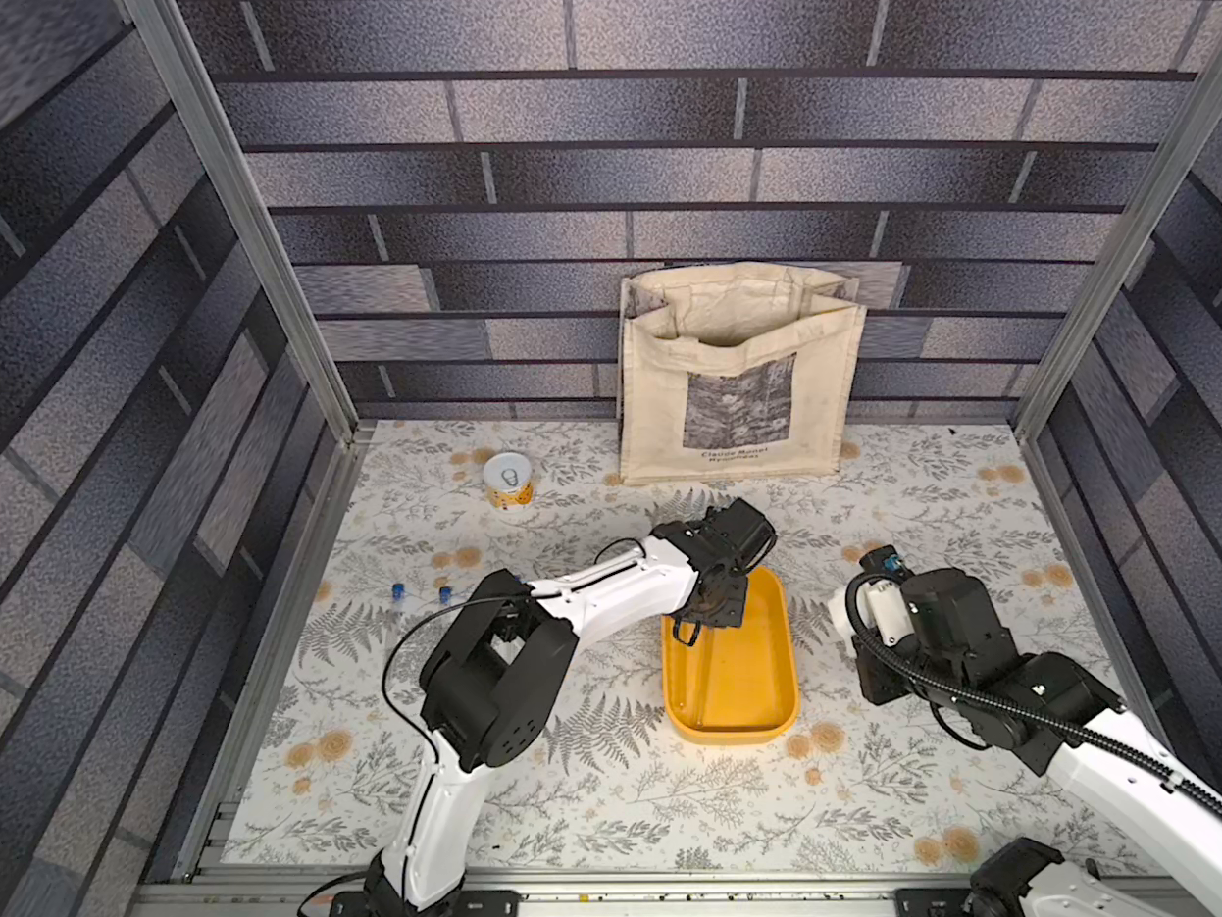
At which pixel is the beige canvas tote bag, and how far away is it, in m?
(737, 370), 0.950 m
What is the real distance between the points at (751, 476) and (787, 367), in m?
0.22
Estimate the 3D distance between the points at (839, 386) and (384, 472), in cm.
73.6
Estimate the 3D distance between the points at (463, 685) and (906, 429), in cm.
93.7
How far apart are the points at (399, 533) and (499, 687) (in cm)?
63.0
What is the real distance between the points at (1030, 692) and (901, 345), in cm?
74.6
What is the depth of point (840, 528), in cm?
110.0
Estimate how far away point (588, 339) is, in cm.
115.0
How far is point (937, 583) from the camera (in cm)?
61.5
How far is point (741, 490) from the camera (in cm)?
114.0
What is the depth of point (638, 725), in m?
0.90
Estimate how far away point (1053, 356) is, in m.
1.14
